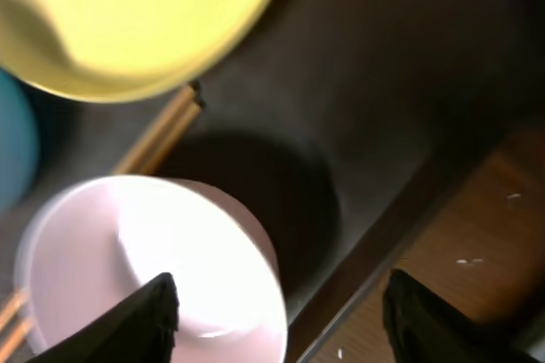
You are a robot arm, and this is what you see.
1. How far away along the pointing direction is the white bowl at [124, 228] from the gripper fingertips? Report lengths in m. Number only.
0.078
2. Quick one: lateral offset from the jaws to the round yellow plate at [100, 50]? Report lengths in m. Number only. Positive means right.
-0.089
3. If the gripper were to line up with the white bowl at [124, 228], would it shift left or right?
left
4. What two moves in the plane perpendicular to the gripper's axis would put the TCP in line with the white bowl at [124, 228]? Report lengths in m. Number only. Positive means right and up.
-0.082, -0.026
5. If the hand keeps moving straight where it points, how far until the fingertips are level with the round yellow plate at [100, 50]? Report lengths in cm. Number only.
10.4
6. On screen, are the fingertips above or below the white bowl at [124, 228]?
below
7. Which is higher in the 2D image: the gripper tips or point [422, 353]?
the gripper tips
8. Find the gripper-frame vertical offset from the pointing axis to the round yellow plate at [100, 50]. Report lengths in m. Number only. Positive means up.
0.062
